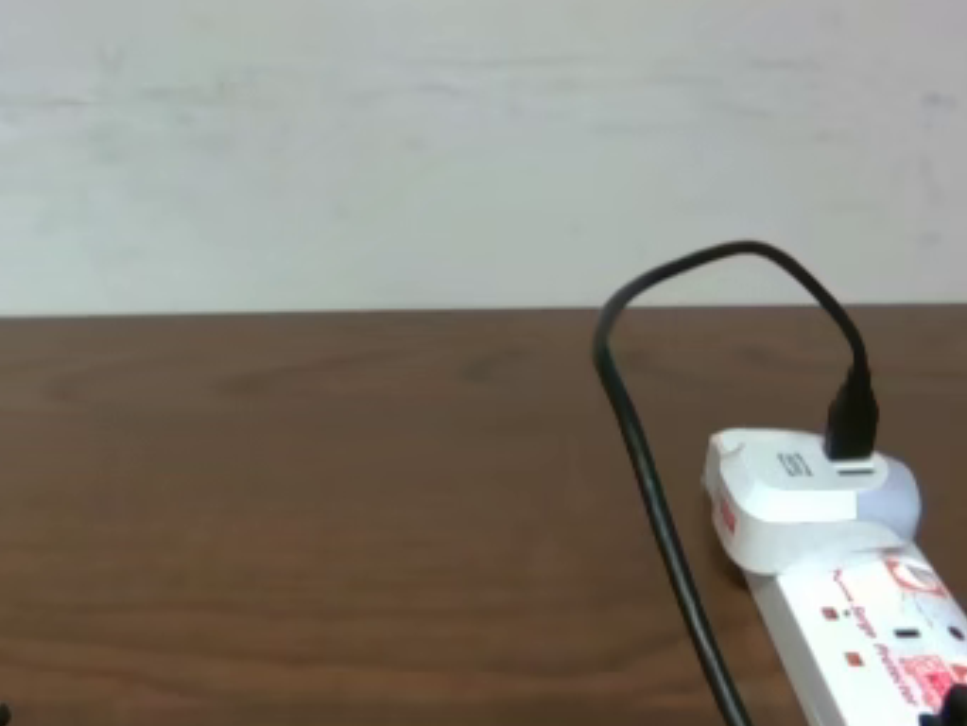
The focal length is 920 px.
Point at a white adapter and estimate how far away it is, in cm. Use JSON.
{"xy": [877, 639], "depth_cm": 30.5}
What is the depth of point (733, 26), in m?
0.523
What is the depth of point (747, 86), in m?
0.539
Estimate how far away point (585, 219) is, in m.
0.580
